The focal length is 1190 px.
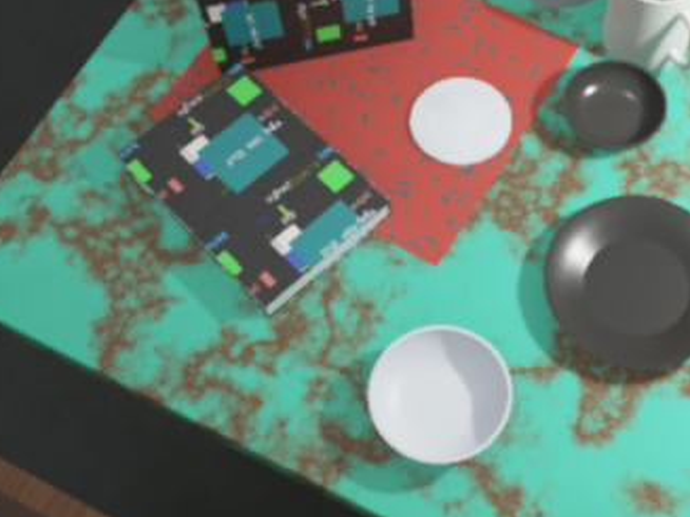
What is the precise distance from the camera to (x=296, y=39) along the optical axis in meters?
1.16

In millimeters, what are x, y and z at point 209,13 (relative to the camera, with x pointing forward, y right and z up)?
(1100, -124, 225)

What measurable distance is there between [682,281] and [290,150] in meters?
0.38

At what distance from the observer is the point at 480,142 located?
3.700ft

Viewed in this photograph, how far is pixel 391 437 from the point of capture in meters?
1.00

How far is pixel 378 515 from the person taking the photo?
99.3 centimetres

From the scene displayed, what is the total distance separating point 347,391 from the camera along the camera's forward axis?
1.04 meters

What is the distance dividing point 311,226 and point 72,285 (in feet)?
0.74

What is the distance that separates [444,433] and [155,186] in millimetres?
353

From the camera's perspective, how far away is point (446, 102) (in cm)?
115.1

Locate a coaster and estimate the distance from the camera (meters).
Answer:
(461, 121), 1.140 meters

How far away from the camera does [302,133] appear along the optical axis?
1127 millimetres

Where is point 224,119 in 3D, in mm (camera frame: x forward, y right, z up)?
(1143, -114, 133)

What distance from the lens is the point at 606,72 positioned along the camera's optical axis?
1.14 m

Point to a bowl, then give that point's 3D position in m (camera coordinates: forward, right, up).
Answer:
(615,104), at (1.133, 0.262, 0.149)
